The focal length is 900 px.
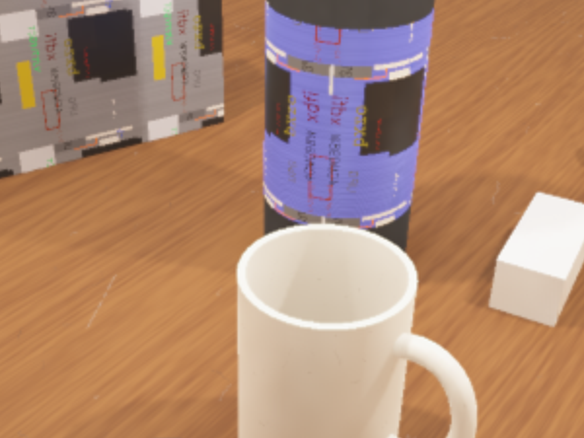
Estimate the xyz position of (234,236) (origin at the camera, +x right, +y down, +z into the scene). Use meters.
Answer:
(-0.036, 0.011, 0.560)

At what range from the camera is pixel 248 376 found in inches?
14.36

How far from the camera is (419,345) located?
342 millimetres

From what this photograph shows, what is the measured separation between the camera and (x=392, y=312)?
339mm

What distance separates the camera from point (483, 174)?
2.091ft

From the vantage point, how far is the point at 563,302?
1.649ft

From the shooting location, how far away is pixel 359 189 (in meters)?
0.482

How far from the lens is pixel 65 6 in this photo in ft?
1.910

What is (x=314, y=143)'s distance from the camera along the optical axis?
1.543ft

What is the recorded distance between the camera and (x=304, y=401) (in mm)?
350
